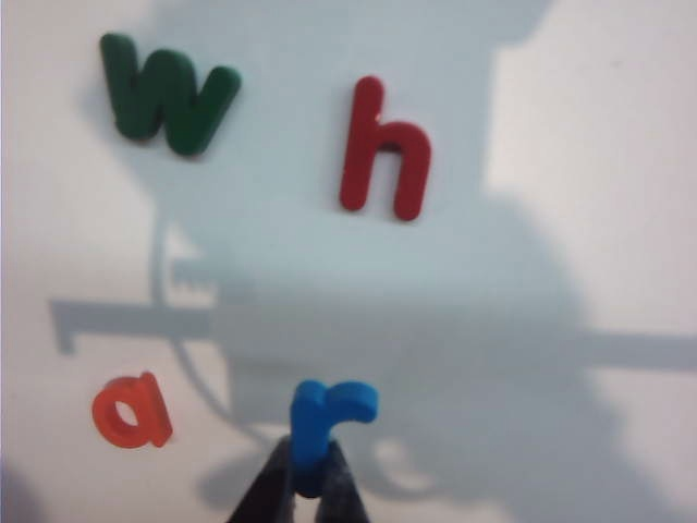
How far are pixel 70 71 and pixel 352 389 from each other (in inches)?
4.22

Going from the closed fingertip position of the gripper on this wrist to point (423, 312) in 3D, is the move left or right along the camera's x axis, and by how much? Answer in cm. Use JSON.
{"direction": "right", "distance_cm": 2.8}

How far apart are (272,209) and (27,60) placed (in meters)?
0.072

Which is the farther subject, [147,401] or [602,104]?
[147,401]

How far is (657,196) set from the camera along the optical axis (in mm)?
121

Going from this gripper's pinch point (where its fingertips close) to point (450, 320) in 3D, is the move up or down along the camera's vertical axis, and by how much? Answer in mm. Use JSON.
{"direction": "up", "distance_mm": 20}

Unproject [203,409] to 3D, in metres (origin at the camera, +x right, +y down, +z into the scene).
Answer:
(-0.047, 0.046, 0.155)

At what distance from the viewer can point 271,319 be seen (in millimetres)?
142

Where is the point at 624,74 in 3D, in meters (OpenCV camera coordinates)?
(0.061, -0.042, 0.113)

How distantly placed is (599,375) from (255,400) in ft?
0.326

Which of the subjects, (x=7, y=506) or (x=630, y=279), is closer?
(x=630, y=279)

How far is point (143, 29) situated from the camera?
12.1cm

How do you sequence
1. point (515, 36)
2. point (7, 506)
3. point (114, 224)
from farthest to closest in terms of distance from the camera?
1. point (7, 506)
2. point (114, 224)
3. point (515, 36)

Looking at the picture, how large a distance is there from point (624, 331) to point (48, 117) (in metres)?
0.162

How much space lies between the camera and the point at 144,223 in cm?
13.7

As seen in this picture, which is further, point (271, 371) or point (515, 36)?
point (271, 371)

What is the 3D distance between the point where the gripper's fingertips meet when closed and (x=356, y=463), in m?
0.066

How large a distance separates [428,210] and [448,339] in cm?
3.7

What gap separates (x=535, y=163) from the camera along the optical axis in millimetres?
121

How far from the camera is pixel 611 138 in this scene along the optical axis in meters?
0.118

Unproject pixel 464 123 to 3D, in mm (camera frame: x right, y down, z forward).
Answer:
(27, -33, 120)

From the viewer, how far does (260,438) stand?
0.513ft

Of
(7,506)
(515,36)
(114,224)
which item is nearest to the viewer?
(515,36)

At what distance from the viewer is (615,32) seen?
0.110 metres

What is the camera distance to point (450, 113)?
12.0 cm

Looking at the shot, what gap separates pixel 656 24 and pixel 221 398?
0.150m

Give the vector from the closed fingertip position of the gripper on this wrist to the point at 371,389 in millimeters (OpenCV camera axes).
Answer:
(12, -12, -1)
